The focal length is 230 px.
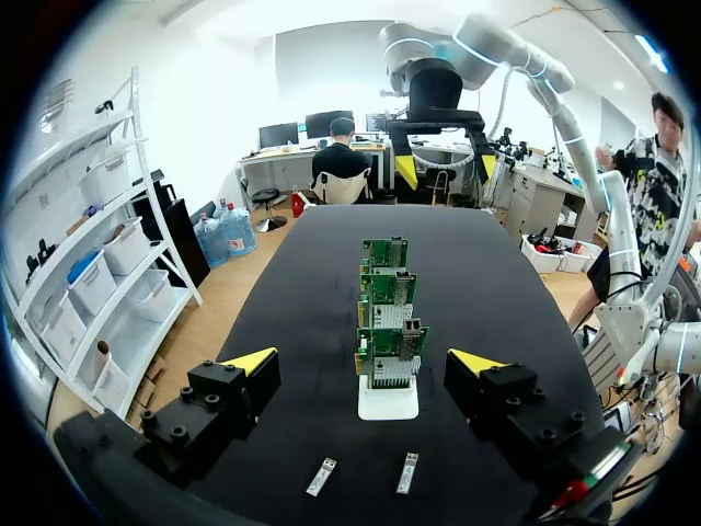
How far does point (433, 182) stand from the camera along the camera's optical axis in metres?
2.13

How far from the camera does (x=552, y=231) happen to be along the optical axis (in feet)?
5.22

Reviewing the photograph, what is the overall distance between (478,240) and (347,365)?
49.9cm

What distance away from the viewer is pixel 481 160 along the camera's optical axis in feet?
0.77

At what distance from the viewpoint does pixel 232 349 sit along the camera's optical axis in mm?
340

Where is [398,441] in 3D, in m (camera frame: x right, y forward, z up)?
(0.046, 0.228, -0.218)

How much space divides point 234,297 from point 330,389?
4.875ft

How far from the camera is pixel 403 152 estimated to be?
24.3 centimetres

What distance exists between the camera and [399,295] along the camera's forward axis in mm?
265

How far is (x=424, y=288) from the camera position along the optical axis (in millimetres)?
455

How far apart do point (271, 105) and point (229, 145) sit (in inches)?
37.05

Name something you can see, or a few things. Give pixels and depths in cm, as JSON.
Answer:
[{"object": "boards", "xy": [390, 352], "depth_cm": 21.6}]

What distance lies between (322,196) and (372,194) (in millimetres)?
646

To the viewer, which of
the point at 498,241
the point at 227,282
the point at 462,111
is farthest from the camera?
the point at 227,282

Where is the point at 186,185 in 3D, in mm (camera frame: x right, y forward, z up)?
(-1658, 1624, 782)

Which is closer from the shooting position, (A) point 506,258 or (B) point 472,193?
(A) point 506,258

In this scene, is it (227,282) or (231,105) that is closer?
(227,282)

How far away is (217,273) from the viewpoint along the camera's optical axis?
5.619 ft
